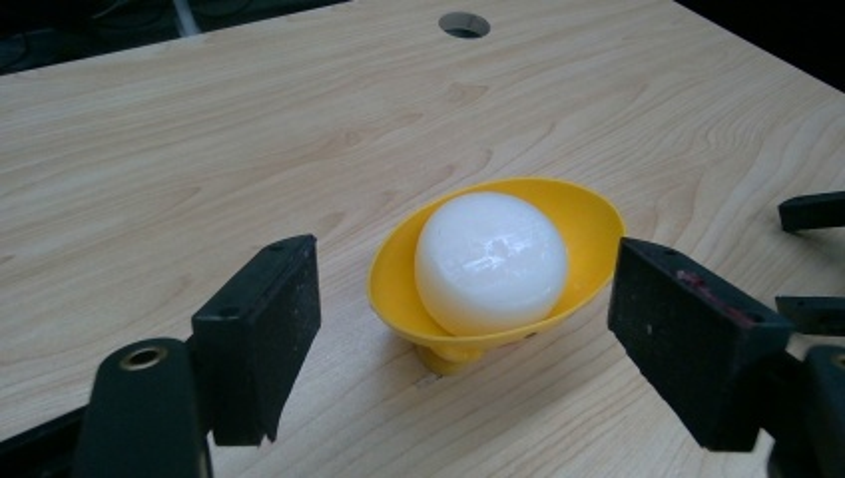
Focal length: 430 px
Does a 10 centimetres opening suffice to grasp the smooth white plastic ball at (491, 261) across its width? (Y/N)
Y
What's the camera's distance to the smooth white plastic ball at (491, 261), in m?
About 0.175 metres from the camera.
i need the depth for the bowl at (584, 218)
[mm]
Maybe 216 millimetres.
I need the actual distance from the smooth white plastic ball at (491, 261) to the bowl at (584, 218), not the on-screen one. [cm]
About 7.0 centimetres apart.
